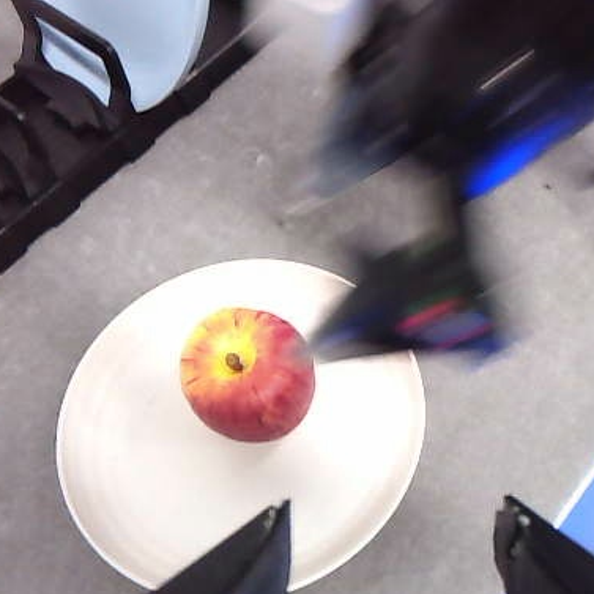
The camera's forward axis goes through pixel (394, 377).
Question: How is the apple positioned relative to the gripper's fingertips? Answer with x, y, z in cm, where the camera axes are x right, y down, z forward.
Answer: (-7.1, -2.4, 21.3)

